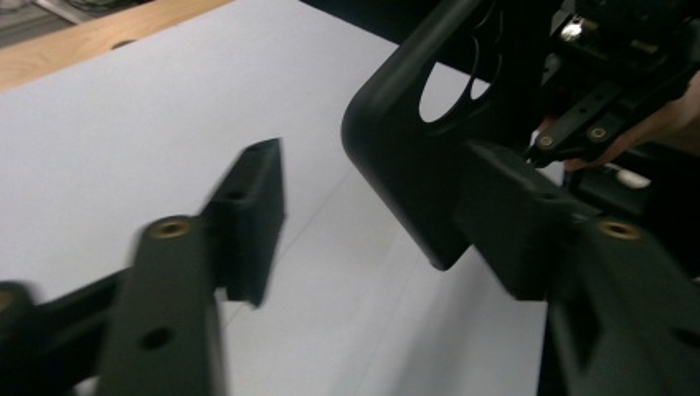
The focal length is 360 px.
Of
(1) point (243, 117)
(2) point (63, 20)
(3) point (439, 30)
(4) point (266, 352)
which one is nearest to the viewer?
(3) point (439, 30)

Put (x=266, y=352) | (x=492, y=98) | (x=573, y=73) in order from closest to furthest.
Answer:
(x=492, y=98)
(x=573, y=73)
(x=266, y=352)

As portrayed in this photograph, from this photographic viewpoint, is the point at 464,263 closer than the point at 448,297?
No

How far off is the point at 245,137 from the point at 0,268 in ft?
0.65

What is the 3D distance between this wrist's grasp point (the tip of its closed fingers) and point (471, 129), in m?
0.06

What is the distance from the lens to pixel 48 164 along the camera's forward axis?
0.931 feet

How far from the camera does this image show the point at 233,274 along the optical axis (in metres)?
0.09

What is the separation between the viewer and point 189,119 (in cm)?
34.7

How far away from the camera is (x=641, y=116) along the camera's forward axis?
0.17 m

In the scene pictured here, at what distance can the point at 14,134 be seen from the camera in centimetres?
29.6

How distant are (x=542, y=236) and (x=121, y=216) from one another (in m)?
0.28

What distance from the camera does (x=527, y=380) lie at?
248 mm

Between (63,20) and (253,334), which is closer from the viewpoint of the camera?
(253,334)

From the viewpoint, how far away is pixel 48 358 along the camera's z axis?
0.06 m

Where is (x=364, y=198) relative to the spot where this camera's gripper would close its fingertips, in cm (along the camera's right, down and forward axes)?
(0.8, 0.5, 21.9)

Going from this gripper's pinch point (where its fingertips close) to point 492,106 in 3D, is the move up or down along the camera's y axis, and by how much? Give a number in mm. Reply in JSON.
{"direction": "up", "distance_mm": 33}

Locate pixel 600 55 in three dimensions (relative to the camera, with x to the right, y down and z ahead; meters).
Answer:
(0.126, -0.072, 0.179)

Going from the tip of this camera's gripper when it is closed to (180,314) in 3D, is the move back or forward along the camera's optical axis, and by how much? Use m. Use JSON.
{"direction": "back", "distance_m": 0.049}

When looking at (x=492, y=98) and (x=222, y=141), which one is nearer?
(x=492, y=98)

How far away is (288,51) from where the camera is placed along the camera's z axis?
1.518ft

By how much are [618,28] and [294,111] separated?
28.7 centimetres

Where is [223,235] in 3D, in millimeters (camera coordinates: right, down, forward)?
(-30, 9, 84)

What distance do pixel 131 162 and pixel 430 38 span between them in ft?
0.92

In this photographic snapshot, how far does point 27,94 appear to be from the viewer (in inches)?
12.90

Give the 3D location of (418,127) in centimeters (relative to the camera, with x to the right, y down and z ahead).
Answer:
(2.4, -2.5, 12.7)

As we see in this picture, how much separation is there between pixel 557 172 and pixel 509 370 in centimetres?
25.1

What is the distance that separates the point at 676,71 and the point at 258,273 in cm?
20.8
